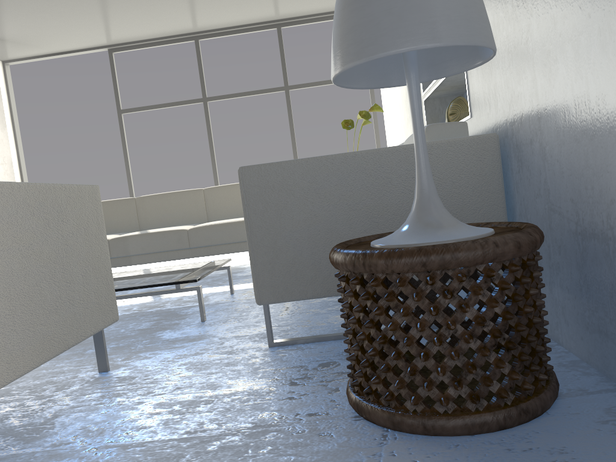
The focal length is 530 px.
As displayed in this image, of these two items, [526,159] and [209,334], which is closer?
[526,159]

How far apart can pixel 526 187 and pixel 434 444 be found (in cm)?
84

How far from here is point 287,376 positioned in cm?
143

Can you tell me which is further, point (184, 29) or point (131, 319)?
point (184, 29)

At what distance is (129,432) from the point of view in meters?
1.19

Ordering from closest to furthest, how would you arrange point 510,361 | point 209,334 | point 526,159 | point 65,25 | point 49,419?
point 510,361 < point 49,419 < point 526,159 < point 209,334 < point 65,25

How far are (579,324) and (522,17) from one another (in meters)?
0.79

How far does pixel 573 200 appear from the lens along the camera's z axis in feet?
3.98

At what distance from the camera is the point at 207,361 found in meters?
1.68

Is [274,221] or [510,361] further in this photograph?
[274,221]

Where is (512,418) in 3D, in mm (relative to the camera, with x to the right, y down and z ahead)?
(372, 341, 972)

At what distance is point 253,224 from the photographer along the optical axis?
1.66 m

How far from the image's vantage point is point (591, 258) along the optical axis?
3.81ft

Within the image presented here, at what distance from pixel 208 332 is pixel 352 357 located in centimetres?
105

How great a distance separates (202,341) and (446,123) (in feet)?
3.73

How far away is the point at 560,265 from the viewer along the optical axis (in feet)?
4.37

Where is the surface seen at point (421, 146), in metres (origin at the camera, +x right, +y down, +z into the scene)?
(0.24, -0.18, 1.15)

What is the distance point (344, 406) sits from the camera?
46.5 inches

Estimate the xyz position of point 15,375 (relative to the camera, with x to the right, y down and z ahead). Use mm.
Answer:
(-633, 314, 1157)

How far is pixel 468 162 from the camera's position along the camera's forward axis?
1611 mm

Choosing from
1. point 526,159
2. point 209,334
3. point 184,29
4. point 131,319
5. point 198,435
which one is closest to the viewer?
point 198,435

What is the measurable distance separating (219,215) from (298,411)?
3.23 metres

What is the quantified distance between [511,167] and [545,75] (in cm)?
38
